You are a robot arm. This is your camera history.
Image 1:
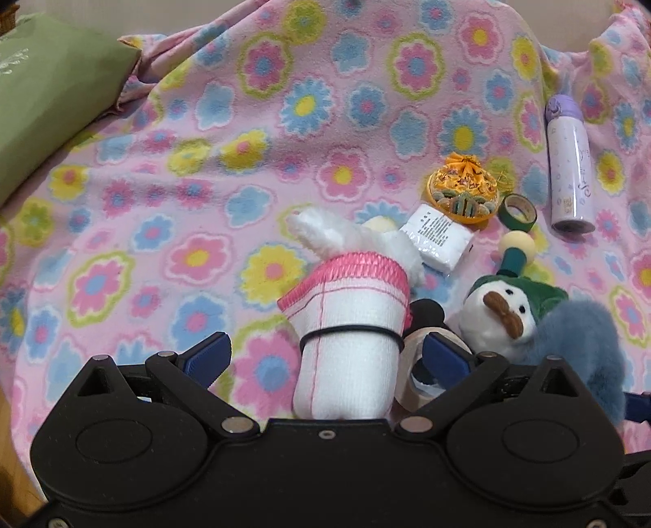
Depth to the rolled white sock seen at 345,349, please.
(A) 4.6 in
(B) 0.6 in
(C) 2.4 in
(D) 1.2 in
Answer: (A) 4.6 in
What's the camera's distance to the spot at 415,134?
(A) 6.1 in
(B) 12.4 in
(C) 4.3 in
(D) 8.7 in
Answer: (B) 12.4 in
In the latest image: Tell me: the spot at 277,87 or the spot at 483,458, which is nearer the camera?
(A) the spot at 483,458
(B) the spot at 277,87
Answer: (A) the spot at 483,458
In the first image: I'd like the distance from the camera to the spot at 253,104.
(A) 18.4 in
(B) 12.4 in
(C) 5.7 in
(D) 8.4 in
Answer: (B) 12.4 in
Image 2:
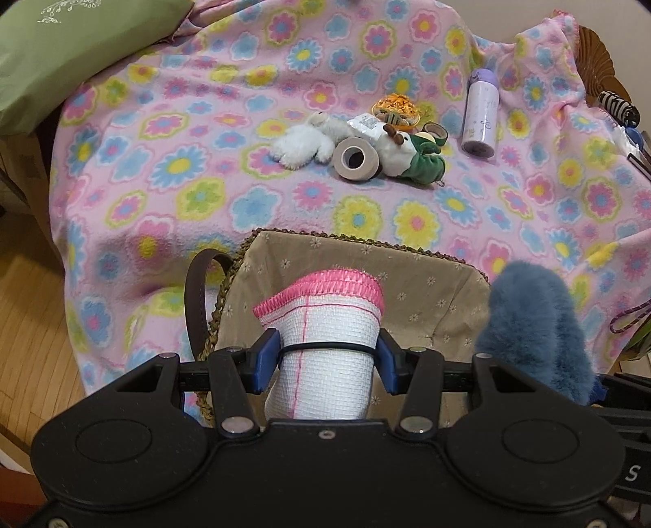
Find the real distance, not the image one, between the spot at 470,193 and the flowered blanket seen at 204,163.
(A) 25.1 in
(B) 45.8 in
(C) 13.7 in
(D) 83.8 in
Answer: (C) 13.7 in
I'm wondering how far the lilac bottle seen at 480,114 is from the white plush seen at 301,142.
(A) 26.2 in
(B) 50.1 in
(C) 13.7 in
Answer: (C) 13.7 in
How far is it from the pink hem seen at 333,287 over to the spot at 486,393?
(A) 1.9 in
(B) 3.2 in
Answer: (B) 3.2 in
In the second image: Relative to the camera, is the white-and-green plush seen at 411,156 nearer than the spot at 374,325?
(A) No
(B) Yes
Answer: (A) No
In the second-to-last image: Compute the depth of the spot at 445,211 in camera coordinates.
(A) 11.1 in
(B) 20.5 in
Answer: (A) 11.1 in
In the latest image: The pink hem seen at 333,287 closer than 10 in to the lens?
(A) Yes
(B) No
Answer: (A) Yes
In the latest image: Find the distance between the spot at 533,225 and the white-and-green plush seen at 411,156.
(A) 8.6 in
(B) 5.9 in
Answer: (A) 8.6 in
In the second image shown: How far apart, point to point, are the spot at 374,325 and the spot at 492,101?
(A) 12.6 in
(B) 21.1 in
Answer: (B) 21.1 in
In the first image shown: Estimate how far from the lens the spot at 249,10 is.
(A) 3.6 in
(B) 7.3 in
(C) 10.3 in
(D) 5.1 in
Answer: (C) 10.3 in
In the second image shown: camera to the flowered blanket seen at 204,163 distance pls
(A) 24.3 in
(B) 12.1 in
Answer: (B) 12.1 in
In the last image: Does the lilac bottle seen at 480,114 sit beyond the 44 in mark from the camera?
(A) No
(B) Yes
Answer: (A) No
